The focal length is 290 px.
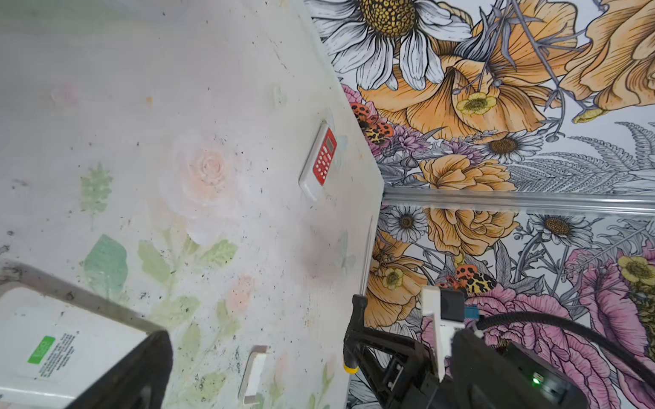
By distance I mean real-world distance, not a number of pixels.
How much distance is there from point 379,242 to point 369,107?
429mm

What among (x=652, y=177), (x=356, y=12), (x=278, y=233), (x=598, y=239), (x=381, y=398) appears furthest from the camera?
(x=598, y=239)

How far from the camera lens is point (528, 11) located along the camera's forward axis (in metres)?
0.401

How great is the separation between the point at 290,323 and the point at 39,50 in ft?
1.361

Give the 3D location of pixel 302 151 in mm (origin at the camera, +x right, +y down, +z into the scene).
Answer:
(-44, -84, 468)

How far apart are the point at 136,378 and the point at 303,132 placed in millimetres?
421

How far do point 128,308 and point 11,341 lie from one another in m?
0.077

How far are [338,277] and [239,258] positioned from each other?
30.3cm

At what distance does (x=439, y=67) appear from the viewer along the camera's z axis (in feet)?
1.671

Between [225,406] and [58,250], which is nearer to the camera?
[58,250]

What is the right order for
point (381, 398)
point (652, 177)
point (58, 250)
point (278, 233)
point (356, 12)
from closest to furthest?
1. point (58, 250)
2. point (381, 398)
3. point (278, 233)
4. point (356, 12)
5. point (652, 177)

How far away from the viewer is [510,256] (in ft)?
2.516

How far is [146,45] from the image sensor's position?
0.238 m

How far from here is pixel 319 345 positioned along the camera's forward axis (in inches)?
21.79

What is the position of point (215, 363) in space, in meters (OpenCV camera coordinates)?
(-0.128, 0.168, 0.332)

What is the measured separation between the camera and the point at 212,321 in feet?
1.065

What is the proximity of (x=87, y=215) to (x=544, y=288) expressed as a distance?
0.872m

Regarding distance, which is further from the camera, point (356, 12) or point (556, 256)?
point (556, 256)

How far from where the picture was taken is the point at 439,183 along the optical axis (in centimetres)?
84.6

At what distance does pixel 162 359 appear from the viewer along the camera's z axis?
0.298ft

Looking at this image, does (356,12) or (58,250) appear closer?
(58,250)

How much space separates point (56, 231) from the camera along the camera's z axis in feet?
0.639

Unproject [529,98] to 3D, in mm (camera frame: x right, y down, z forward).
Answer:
(363, -181, 527)
